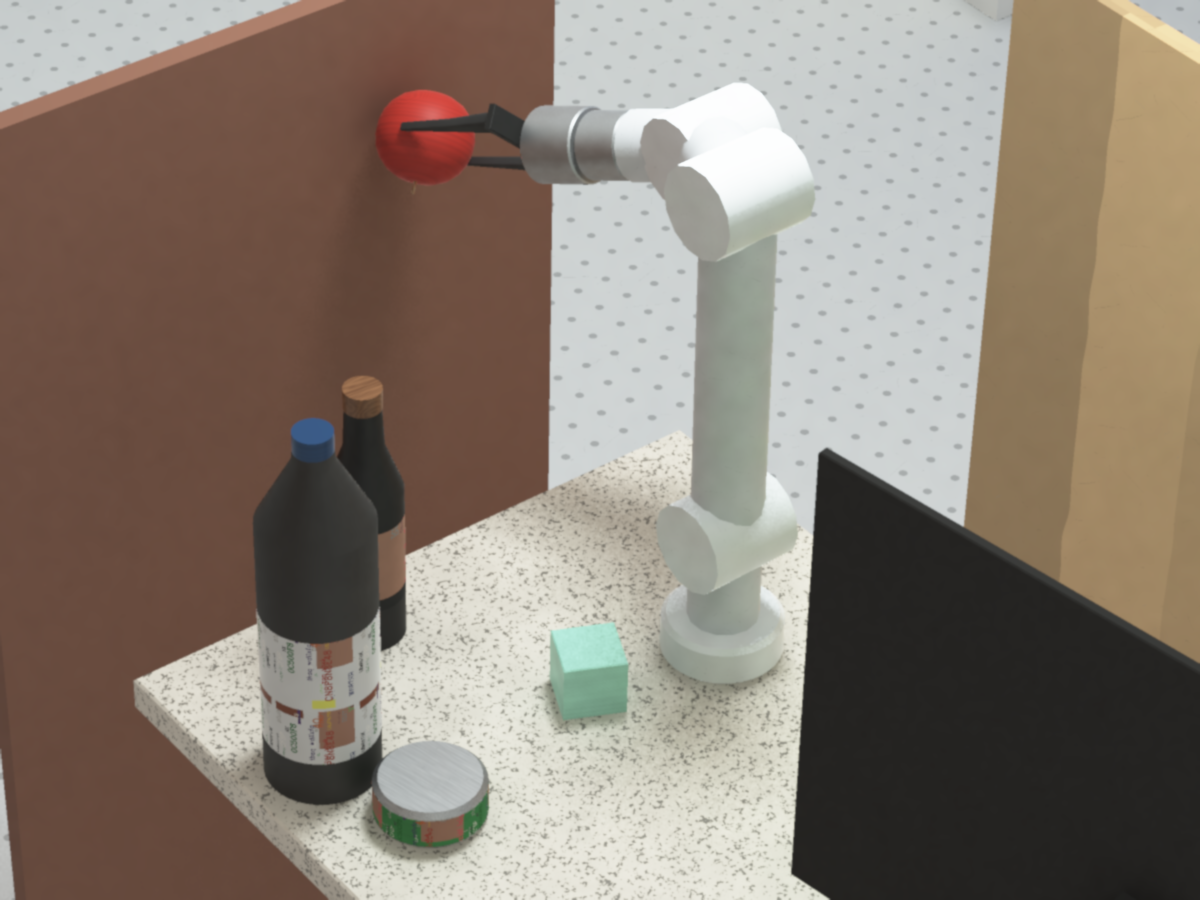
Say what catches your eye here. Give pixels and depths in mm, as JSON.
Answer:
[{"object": "cube", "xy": [588, 671], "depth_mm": 2999}, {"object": "bottle", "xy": [318, 625], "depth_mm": 2841}]

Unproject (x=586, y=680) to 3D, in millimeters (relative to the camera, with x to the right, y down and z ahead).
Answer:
(-10, 172, 3004)

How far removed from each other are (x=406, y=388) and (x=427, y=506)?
0.137 m

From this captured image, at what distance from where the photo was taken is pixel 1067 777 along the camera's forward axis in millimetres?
2481

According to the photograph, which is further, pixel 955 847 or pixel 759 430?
pixel 759 430

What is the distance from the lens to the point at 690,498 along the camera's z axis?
300.3 centimetres

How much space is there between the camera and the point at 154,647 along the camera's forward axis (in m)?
3.336

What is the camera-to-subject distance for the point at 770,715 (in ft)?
9.952

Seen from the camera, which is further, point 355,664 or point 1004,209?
point 1004,209

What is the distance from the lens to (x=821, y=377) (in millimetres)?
4616

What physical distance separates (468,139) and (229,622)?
49.7cm

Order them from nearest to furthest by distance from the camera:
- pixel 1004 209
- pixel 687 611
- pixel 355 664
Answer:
pixel 355 664 < pixel 687 611 < pixel 1004 209

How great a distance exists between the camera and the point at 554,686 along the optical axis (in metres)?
3.044

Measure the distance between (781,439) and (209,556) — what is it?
1315 millimetres

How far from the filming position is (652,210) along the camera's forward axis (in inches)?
191.98

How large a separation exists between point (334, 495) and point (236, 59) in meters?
0.427

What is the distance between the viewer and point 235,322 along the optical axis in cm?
320.2

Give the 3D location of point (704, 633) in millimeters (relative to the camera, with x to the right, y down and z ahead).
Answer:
(79, 139, 3053)
